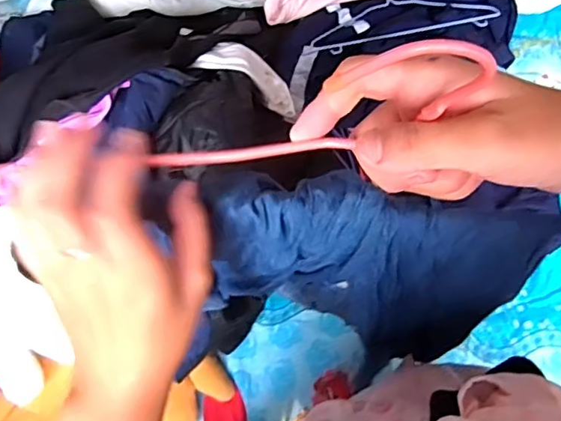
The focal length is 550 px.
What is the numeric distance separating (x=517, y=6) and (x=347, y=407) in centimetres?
104.4

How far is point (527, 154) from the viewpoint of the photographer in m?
0.212

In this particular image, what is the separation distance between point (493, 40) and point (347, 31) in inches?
12.22

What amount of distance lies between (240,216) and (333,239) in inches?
2.52

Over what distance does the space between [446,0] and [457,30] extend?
10.4cm

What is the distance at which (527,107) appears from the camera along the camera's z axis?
216 millimetres

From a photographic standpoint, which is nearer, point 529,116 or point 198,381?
point 529,116

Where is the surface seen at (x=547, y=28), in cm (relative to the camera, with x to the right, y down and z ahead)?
(59.7, -40.5, 115.4)

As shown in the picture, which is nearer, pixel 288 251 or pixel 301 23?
pixel 288 251

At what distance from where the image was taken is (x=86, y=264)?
28.2cm

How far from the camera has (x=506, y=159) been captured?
213mm

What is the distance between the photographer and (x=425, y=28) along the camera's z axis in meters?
1.065

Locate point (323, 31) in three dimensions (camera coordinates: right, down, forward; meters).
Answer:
(0.091, -0.371, 1.098)

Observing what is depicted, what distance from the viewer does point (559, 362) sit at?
91.5cm

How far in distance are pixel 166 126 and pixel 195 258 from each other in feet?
1.640

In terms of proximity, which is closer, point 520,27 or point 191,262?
point 191,262

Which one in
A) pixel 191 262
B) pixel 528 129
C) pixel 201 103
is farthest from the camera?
pixel 201 103

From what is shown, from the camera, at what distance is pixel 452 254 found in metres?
0.390

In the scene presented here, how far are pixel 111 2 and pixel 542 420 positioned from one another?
1133 millimetres

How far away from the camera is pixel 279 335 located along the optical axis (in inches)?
38.22

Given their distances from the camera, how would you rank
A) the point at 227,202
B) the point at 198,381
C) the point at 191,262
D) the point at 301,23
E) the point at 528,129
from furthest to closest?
1. the point at 301,23
2. the point at 198,381
3. the point at 227,202
4. the point at 191,262
5. the point at 528,129

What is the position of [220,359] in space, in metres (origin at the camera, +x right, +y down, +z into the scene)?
(-0.094, 0.236, 0.949)

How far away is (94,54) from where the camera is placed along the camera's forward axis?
0.842m
